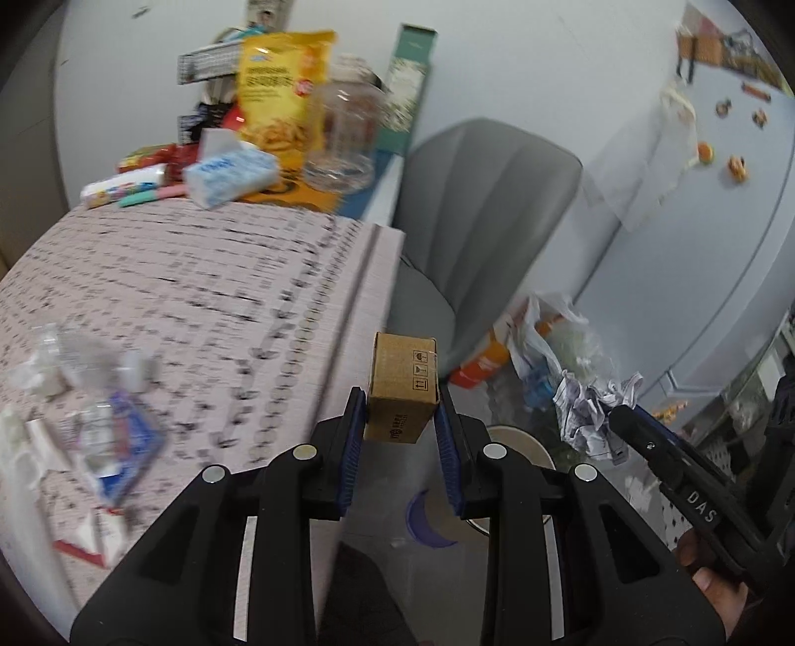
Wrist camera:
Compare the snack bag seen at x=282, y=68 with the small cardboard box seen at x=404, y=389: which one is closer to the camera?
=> The closer one is the small cardboard box.
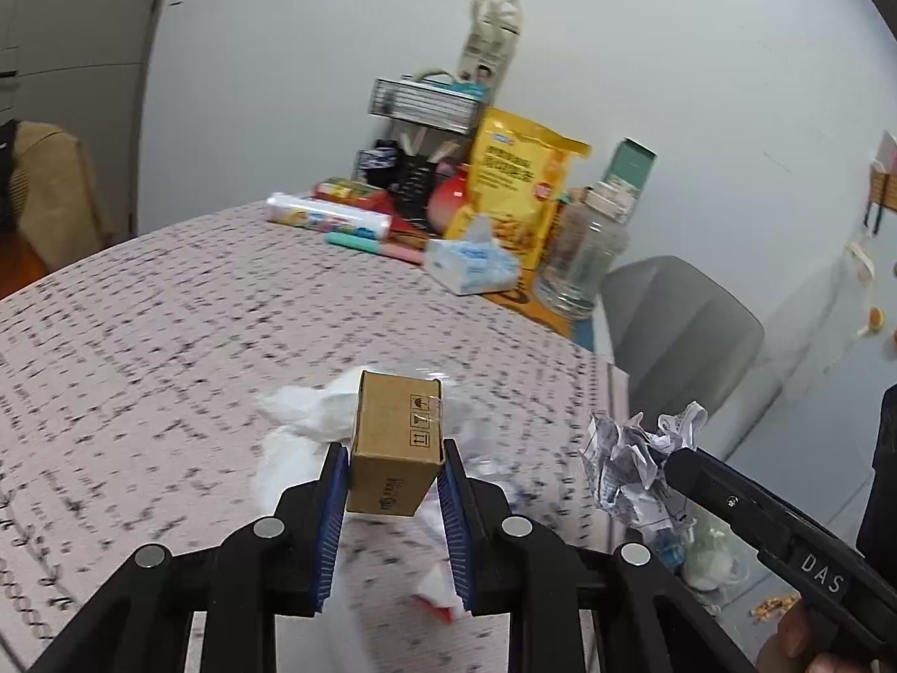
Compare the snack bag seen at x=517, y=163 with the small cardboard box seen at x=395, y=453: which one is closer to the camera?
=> The closer one is the small cardboard box.
